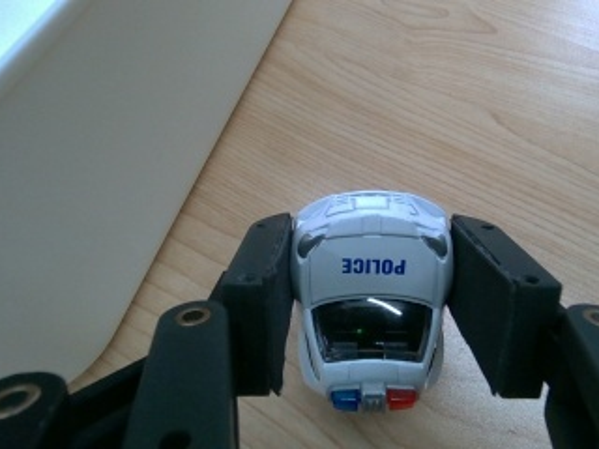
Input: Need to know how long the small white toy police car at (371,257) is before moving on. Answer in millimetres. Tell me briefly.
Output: Best guess, 49 mm.
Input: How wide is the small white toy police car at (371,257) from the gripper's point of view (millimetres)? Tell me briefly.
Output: 33 mm
